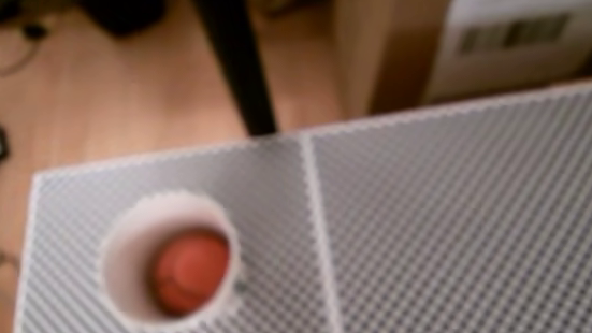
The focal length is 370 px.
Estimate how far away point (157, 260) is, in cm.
29.0
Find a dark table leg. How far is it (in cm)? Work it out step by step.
Position in the image: (236, 53)
Endpoints: (210, 42), (252, 32)
Size in the image = sqrt((252 - 210)**2 + (42 - 32)**2) = 43 px
Real size ~ 3.1 cm
Depth = focal length * real size / size in the image = 370 * 3.1 / 43 = 26.7 cm
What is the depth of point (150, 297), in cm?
26.7
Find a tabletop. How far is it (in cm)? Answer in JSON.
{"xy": [447, 245], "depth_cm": 31.3}
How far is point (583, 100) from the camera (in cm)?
33.8
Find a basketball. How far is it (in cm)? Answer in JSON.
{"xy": [189, 272], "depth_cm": 26.2}
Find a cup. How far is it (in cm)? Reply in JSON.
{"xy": [125, 255], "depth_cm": 26.1}
